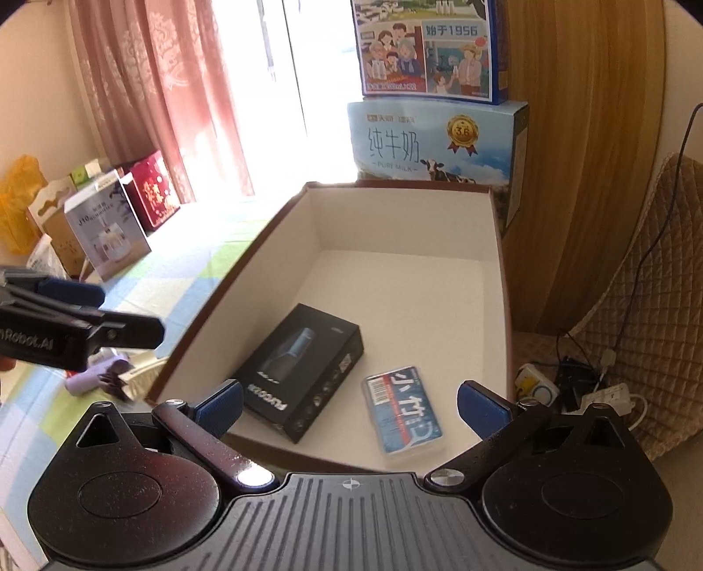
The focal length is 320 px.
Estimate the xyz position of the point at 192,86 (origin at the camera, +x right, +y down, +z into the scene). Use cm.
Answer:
(-75.2, -104.7, 119.4)

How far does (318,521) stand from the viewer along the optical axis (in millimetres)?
46

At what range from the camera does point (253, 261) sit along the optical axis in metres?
0.328

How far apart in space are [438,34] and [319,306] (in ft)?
1.334

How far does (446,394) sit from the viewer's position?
0.299 metres

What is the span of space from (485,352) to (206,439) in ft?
1.022

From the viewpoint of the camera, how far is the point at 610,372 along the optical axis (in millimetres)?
538

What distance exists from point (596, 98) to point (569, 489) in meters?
0.685

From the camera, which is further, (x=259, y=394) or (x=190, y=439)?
(x=259, y=394)

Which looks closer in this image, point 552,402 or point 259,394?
point 259,394

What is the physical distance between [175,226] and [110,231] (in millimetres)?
172

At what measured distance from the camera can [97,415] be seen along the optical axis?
66 millimetres

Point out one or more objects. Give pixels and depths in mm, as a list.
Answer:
- black shaver box (302, 369): 295 mm
- power strip (610, 395): 460 mm
- purple tube (94, 376): 354 mm

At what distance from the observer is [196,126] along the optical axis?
4.389 feet

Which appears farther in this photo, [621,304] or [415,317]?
[621,304]

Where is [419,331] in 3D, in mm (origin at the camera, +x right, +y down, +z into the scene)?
(78, 30, 361)

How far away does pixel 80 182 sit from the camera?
1.103m

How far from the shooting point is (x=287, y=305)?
406 mm
